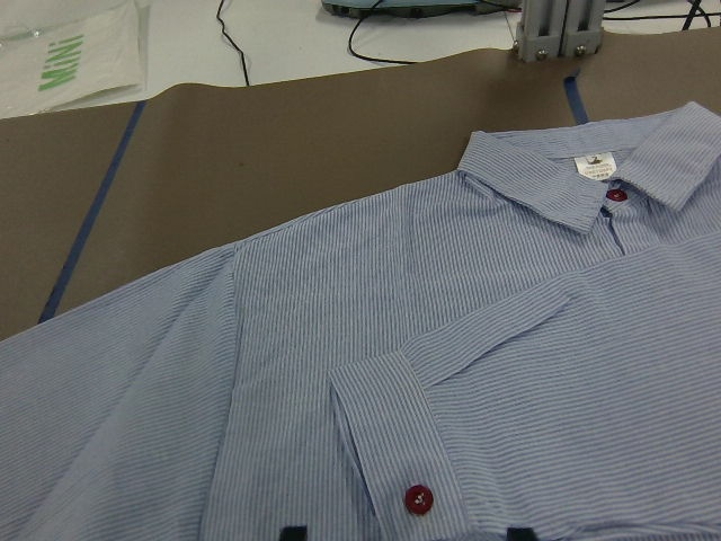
Operator: Let me know the depth of the surface at (345,399). Use m. Round it. Number only.
Robot: 0.29
Operator: Measure how far the surface at (266,339) and the surface at (457,400) are from each other. Use m. Round it. Number only.
Robot: 0.12
Operator: delta depth the surface at (464,62) vs the surface at (104,372)? Use m. Round it. Number only.
Robot: 0.15
Operator: how far the surface at (464,62) from the surface at (686,459)
Use m. Round it. Number only.
Robot: 0.37
Operator: Need depth of the surface at (132,183) from the camera. Use m. Round it. Number only.
Robot: 0.44
Operator: Is the surface at (266,339) farther from the camera than the surface at (686,459), or is it the other way around?
Robot: surface at (266,339)
